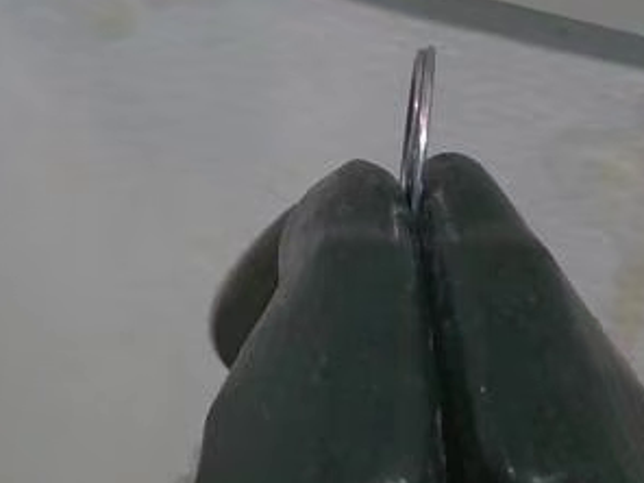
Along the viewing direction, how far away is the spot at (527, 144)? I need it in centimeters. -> ~26.2 cm
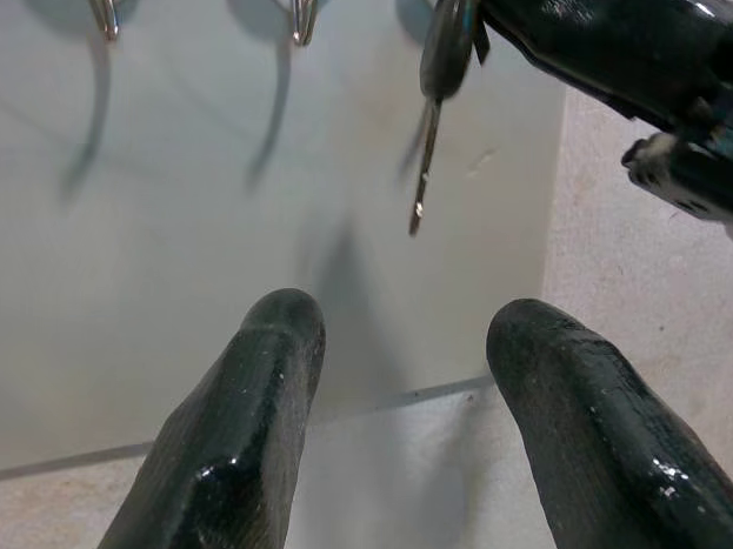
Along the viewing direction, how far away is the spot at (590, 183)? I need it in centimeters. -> ~23.4 cm
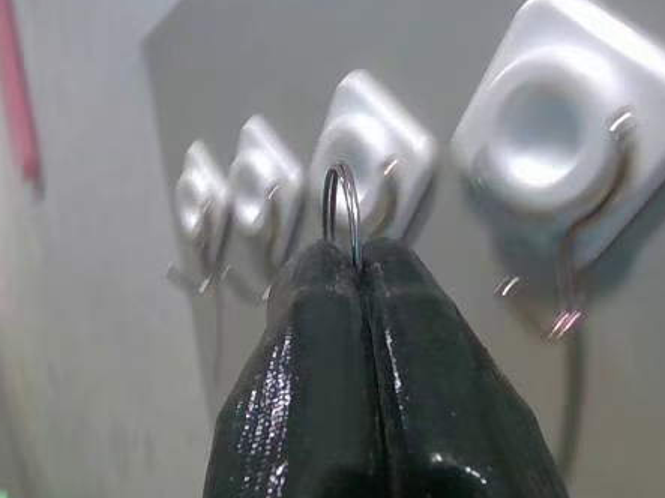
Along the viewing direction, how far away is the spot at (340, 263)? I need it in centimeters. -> ~8.6 cm
